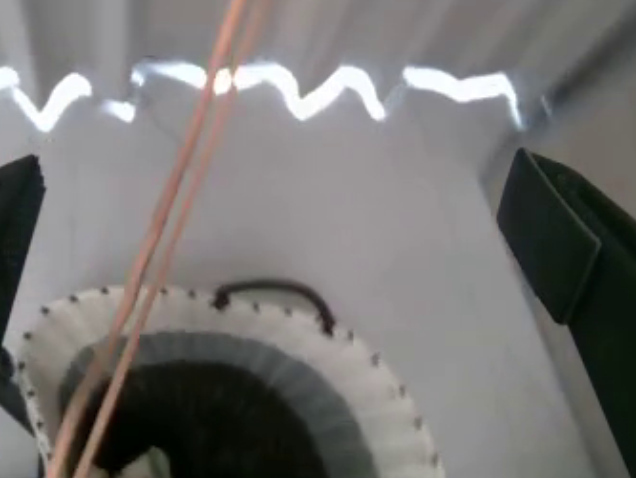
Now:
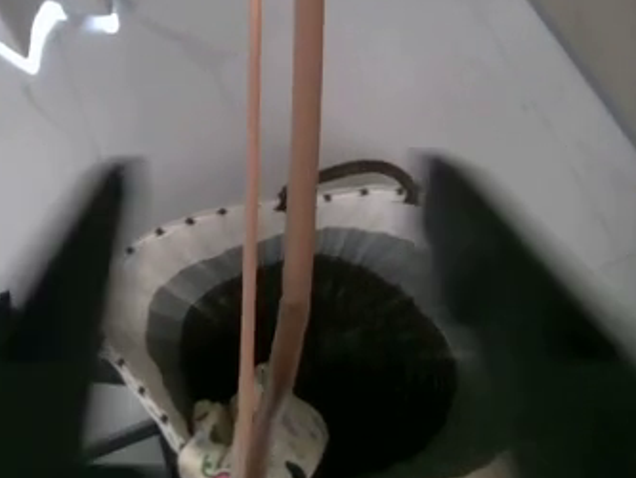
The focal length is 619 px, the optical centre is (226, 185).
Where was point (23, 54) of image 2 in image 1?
[38, 110]
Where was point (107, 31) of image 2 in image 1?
[121, 117]
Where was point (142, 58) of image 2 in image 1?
[142, 148]
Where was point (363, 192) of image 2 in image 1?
[287, 311]
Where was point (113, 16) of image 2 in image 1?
[128, 106]
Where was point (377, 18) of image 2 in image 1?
[355, 179]
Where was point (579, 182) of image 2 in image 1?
[494, 378]
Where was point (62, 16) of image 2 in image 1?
[87, 92]
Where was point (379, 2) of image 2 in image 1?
[361, 167]
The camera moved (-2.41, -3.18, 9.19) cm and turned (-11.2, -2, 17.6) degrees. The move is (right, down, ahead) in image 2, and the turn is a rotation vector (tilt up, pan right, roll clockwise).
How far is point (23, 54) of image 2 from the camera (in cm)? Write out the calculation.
Same point in image 1: (38, 110)
Lens distortion: small
With the camera's turn undone = (38, 110) rotated by (11.2, 2, -17.6) degrees = (22, 46)
Parallax in y = 46 - 54 = -8 px, too small to triangulate
Depth: about 118.0 cm
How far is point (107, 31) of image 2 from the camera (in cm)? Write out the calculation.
Same point in image 1: (121, 117)
Lens distortion: small
With the camera's turn undone = (121, 117) rotated by (11.2, 2, -17.6) degrees = (105, 26)
Parallax in y = 26 - 31 = -5 px, too small to triangulate
Depth: about 121.1 cm
